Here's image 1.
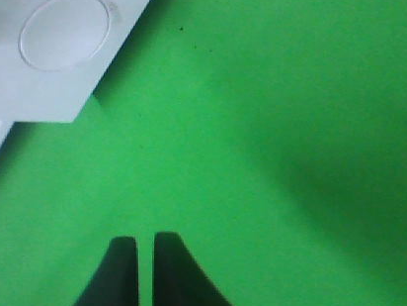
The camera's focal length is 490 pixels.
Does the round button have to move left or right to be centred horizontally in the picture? Right.
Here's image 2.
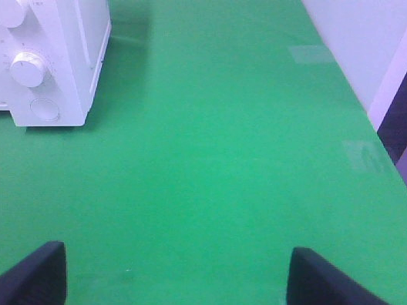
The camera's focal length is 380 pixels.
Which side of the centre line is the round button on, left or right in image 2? Left.
